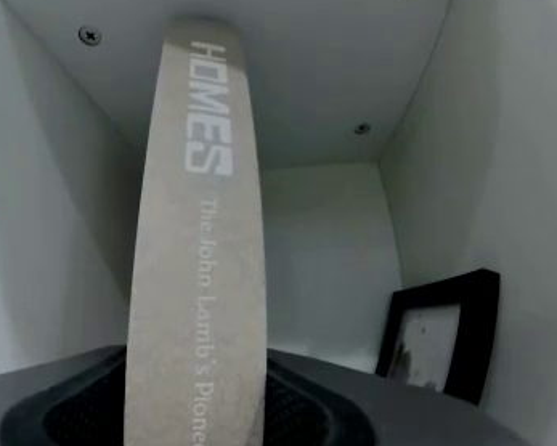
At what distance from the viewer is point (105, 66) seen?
0.126 meters

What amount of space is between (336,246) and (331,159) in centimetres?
9.4

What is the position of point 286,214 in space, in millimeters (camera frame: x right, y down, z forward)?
(9, -9, 266)

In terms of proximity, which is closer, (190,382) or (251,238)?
(190,382)

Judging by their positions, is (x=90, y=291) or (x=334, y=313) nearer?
(x=90, y=291)

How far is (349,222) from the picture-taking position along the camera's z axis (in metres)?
0.263

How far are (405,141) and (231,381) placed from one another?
0.227 m

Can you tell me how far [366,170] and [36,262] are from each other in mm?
312

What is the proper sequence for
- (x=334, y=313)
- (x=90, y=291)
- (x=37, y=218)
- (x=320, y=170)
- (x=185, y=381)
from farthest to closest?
(x=320, y=170) > (x=334, y=313) > (x=90, y=291) > (x=37, y=218) > (x=185, y=381)

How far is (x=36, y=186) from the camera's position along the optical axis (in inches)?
3.64

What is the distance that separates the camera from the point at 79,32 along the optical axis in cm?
9.7

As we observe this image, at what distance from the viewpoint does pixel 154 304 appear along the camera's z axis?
0.238 feet

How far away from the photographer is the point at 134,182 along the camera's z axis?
8.29 inches

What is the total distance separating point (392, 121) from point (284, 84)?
11.4 centimetres

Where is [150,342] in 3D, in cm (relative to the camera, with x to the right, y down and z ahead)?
(-4.0, 4.1, 6.8)

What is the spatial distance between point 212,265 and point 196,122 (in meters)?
0.063

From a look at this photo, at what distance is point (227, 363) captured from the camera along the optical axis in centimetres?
7.7

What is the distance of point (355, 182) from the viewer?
0.910 ft

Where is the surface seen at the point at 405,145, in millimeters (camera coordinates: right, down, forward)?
(115, -66, 217)

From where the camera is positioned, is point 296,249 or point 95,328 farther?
point 296,249

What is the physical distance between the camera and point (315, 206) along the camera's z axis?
0.882 feet

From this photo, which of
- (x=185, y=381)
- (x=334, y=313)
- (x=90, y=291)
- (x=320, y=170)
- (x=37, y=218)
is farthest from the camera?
(x=320, y=170)
